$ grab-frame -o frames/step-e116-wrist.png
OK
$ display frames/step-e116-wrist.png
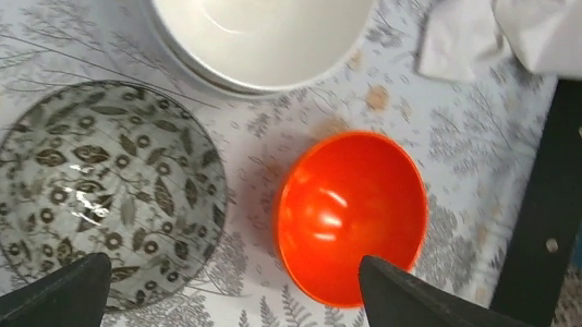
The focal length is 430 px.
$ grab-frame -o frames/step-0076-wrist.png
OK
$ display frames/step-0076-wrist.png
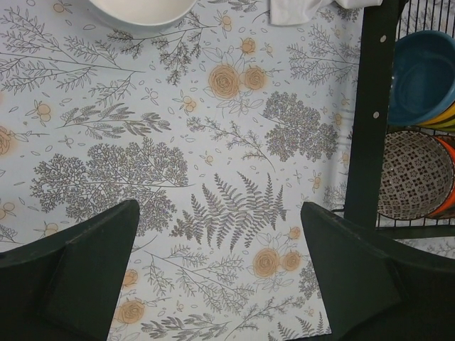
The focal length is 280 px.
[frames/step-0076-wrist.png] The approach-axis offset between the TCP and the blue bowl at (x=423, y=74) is 253 mm.
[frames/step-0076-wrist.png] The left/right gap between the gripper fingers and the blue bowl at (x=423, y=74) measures 266 mm to the right.
